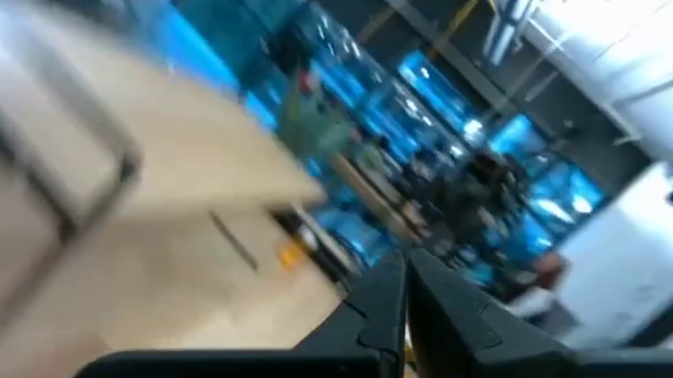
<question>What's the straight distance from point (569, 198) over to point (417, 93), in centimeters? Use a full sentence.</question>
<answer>The real-world distance between point (569, 198) and point (417, 93) is approximately 202.1 cm.</answer>
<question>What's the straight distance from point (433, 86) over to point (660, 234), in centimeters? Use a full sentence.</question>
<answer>The real-world distance between point (433, 86) and point (660, 234) is approximately 291.2 cm.</answer>
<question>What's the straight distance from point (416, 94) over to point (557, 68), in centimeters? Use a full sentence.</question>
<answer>The real-world distance between point (416, 94) and point (557, 68) is approximately 153.2 cm.</answer>
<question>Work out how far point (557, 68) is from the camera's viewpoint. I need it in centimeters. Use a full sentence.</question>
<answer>The distance between the lens and point (557, 68) is 431.7 cm.</answer>
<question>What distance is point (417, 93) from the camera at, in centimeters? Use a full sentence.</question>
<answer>Point (417, 93) has a depth from the camera of 461.7 cm.</answer>
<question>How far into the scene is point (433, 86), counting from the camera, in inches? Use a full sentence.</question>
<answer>From the viewpoint of this photo, point (433, 86) is 180.4 in away.</answer>
